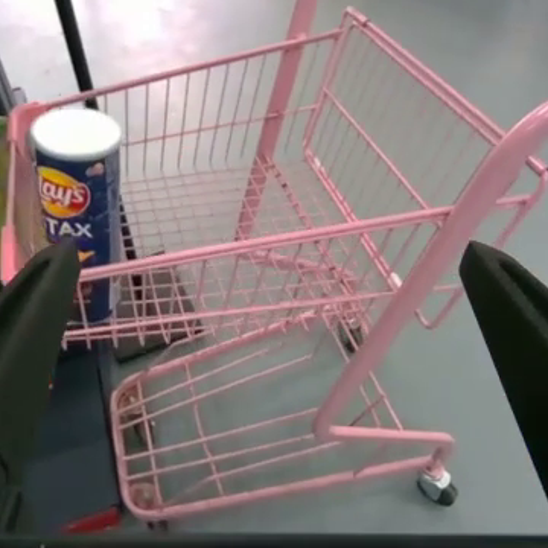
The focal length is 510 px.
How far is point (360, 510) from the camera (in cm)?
95.1
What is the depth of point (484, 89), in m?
2.079
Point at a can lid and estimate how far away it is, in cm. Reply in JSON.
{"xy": [76, 134], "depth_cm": 39.9}
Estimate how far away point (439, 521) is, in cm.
93.4
